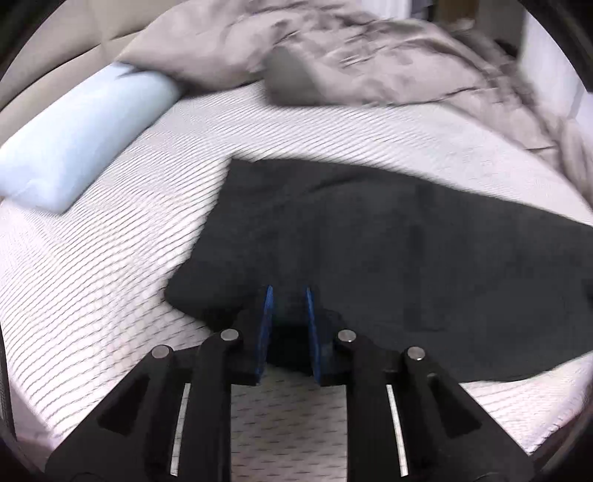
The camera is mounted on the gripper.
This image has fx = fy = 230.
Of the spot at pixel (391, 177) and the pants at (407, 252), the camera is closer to the pants at (407, 252).
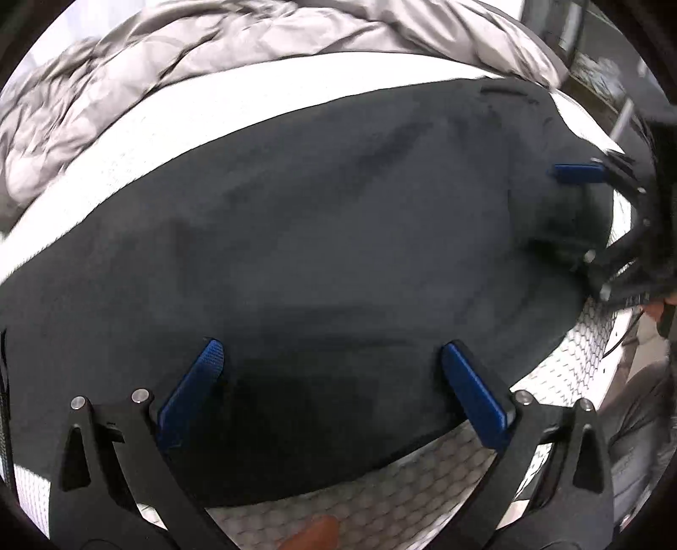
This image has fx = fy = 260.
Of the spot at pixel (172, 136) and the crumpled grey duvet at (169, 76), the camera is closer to the spot at pixel (172, 136).
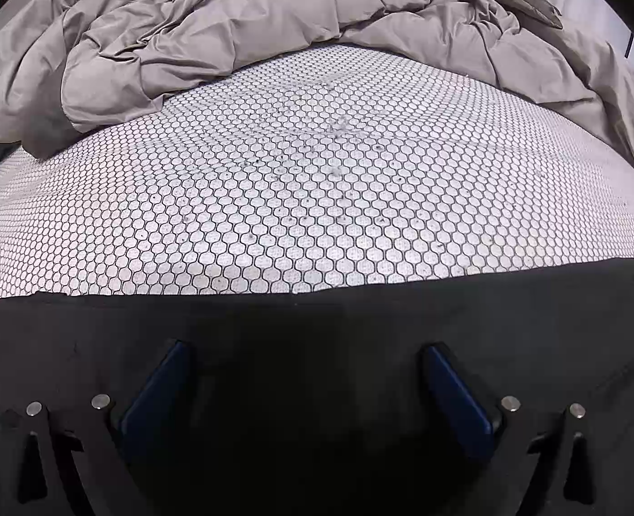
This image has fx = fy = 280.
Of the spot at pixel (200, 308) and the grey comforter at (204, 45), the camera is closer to the spot at pixel (200, 308).
